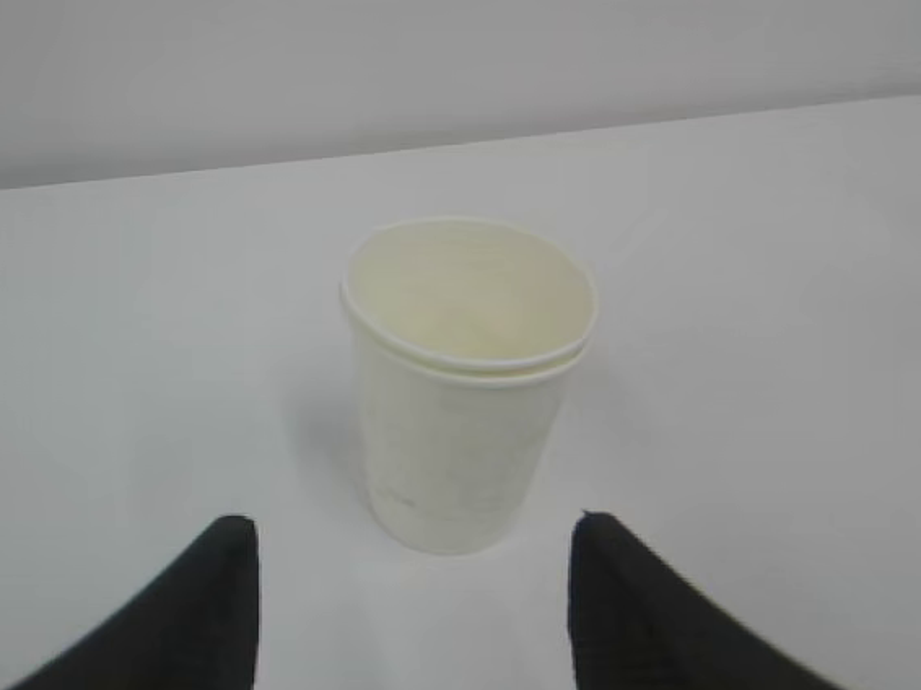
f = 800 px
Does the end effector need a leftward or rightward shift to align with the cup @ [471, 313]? The cup @ [471, 313]? right.
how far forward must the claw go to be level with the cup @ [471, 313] The cup @ [471, 313]: 0.136 meters.
